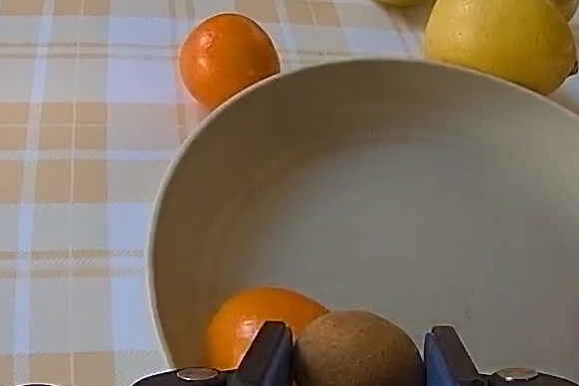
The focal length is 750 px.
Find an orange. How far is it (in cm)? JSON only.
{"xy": [226, 55], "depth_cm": 25.8}
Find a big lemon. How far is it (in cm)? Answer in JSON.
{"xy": [485, 23], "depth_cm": 28.8}
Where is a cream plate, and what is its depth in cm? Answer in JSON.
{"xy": [419, 194], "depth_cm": 26.4}
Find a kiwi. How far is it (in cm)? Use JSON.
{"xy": [358, 369], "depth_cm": 13.5}
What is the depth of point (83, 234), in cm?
22.3
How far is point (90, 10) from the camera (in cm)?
29.9
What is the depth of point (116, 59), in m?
0.282
